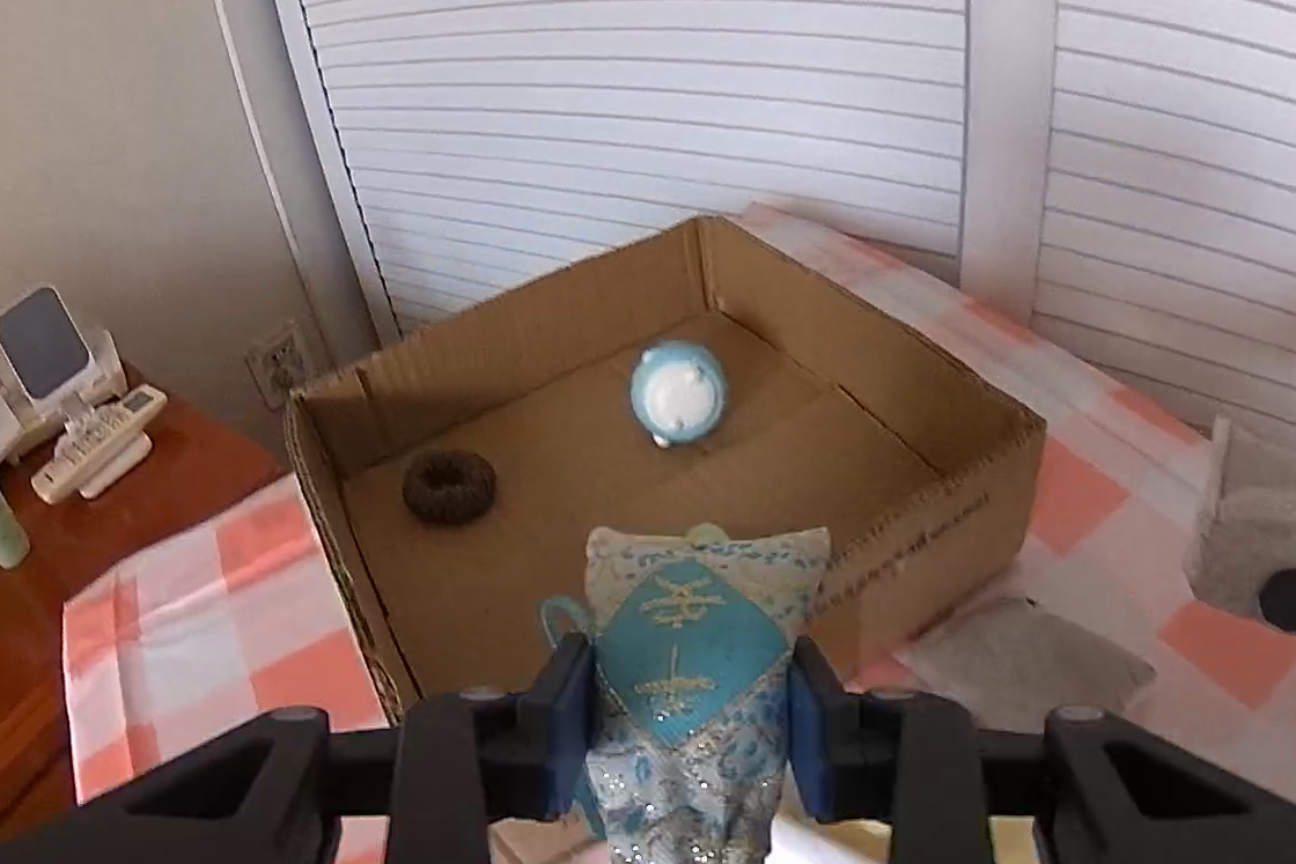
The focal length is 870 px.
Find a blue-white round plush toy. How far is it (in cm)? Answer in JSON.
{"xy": [680, 392], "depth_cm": 39.4}
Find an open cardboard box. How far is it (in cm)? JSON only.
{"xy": [944, 586], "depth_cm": 32.4}
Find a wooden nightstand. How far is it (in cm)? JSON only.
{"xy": [7, 599], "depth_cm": 48.3}
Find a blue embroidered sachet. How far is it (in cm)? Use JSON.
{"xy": [693, 658], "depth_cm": 13.7}
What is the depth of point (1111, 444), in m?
0.403
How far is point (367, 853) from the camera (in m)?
0.288
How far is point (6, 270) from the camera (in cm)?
65.8
